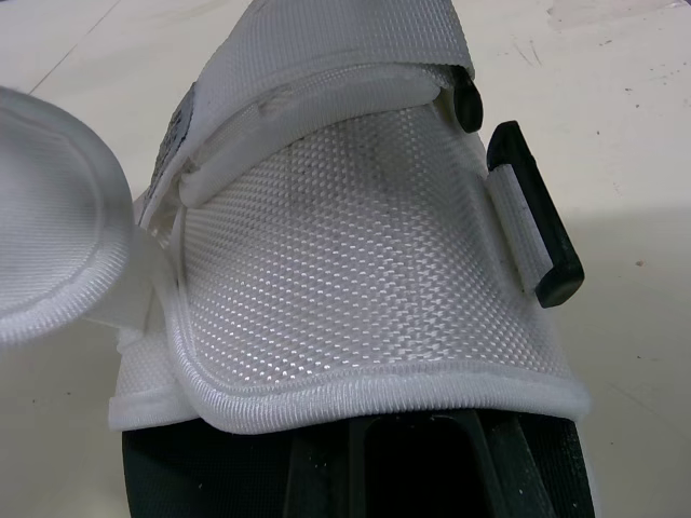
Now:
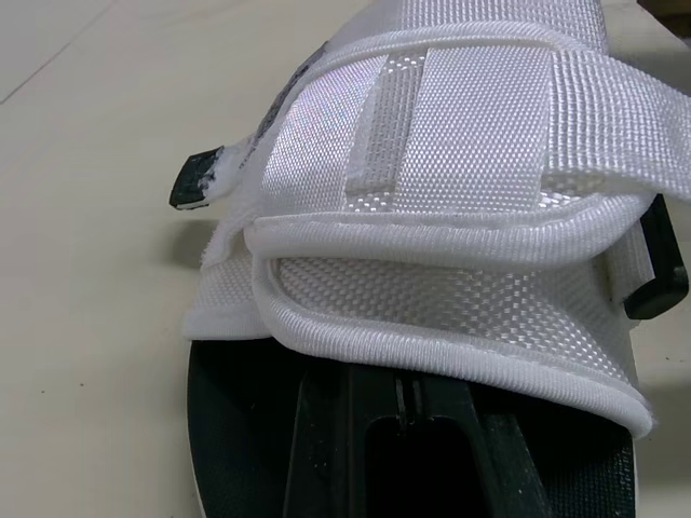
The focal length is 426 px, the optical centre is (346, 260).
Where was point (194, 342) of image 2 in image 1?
on the gripper
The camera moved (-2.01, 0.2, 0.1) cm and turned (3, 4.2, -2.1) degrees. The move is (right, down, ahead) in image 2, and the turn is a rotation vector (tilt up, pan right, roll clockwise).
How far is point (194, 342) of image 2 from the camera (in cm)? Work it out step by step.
Match in image 1: it moves with the camera, so can't triangulate
Depth ≈ 10.2 cm
